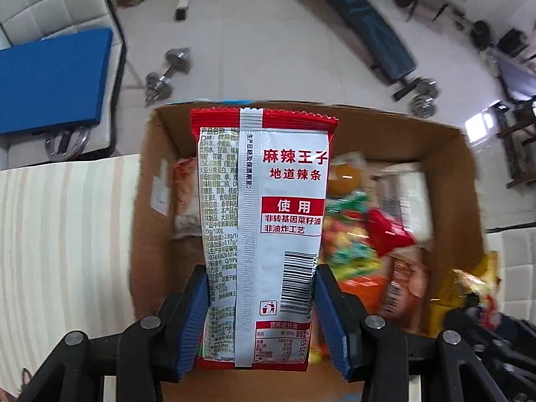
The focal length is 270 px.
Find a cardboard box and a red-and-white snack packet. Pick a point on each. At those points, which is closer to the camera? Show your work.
Cardboard box: pixel (462, 183), depth ≈ 23.6 cm
Red-and-white snack packet: pixel (263, 236), depth ≈ 11.1 cm
Compare the depths: 11.1 < 23.6
Answer: red-and-white snack packet
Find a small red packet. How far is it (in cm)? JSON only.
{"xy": [389, 234], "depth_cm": 25.7}
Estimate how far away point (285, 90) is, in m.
1.122
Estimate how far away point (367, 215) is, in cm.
27.0
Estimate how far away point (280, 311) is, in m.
0.116
